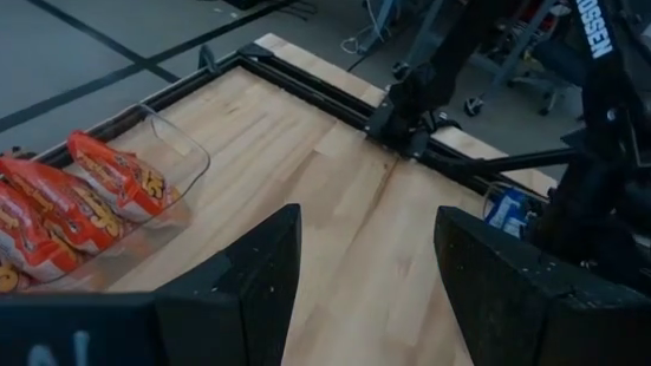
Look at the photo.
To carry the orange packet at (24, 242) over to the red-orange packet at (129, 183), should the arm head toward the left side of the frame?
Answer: no
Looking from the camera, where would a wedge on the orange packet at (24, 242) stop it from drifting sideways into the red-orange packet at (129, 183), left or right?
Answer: right
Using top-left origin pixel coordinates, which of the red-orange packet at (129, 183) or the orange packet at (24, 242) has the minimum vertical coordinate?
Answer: the red-orange packet
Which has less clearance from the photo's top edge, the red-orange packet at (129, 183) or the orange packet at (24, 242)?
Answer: the red-orange packet
